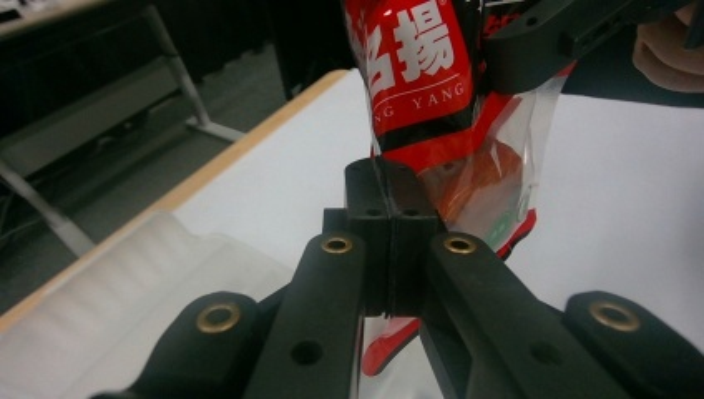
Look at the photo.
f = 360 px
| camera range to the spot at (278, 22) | 1.237 meters. |
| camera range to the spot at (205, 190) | 0.408 meters. |
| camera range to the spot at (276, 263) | 0.263 meters. |
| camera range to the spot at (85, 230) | 1.340 meters. |
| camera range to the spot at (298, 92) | 1.424 meters. |
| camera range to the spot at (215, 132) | 1.705 meters. |
